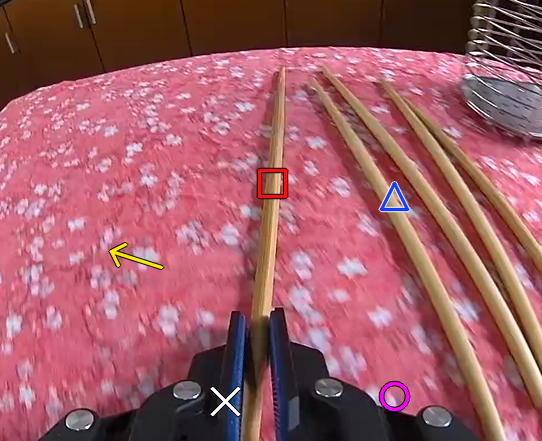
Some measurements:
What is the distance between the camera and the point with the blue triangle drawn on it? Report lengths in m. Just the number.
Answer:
0.165
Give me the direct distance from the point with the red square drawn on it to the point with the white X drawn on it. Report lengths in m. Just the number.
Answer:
0.119
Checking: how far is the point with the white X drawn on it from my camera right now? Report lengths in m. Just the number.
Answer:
0.072
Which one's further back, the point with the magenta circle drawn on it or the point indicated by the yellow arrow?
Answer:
point indicated by the yellow arrow
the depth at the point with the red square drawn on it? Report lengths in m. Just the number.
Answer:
0.174
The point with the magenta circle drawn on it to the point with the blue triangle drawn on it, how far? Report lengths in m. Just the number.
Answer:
0.095
